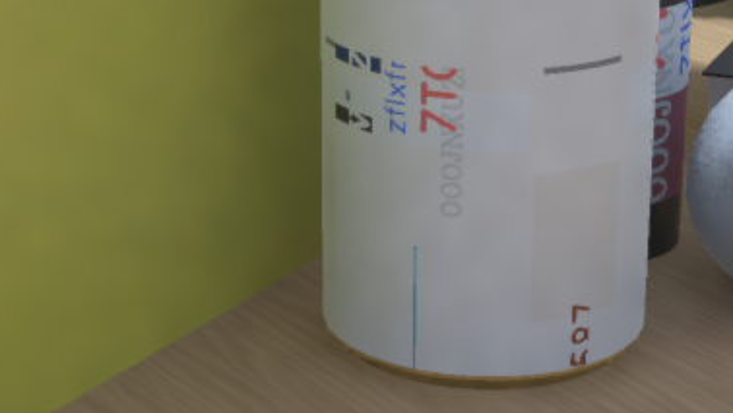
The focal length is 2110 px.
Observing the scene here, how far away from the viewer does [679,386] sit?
0.467m

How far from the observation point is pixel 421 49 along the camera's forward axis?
0.437 meters

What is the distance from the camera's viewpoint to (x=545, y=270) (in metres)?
0.452

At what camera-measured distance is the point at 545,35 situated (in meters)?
0.434

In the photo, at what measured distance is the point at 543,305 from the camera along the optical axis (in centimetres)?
45.5

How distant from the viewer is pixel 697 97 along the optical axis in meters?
0.671

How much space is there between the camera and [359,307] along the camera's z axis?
0.468 m
